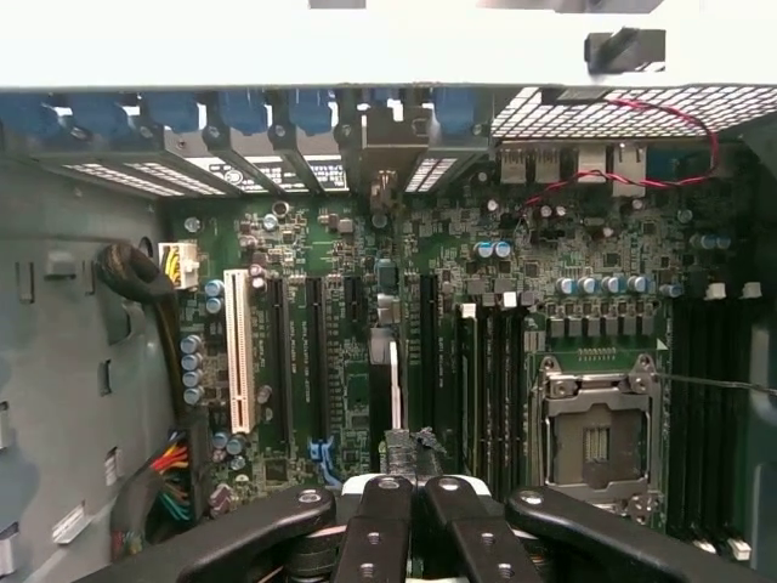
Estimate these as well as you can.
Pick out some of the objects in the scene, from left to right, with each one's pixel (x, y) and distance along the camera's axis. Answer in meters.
1. black cable bundle: [124, 269], 0.194 m
2. blue capacitor: [190, 362], 0.252 m
3. blue capacitor: [191, 344], 0.252 m
4. blue capacitor: [192, 396], 0.254 m
5. blue capacitor: [192, 378], 0.253 m
6. blue capacitor: [213, 288], 0.250 m
7. blue capacitor: [214, 305], 0.251 m
8. blue capacitor: [220, 440], 0.257 m
9. blue capacitor: [236, 445], 0.257 m
10. white PCI slot: [237, 288], 0.245 m
11. black RAM slot: [279, 363], 0.254 m
12. black RAM slot: [318, 379], 0.261 m
13. black RAM slot: [429, 385], 0.264 m
14. blue capacitor: [482, 249], 0.253 m
15. blue capacitor: [503, 250], 0.253 m
16. green motherboard: [526, 338], 0.266 m
17. blue capacitor: [563, 286], 0.257 m
18. blue capacitor: [586, 286], 0.257 m
19. blue capacitor: [637, 284], 0.258 m
20. blue capacitor: [675, 290], 0.261 m

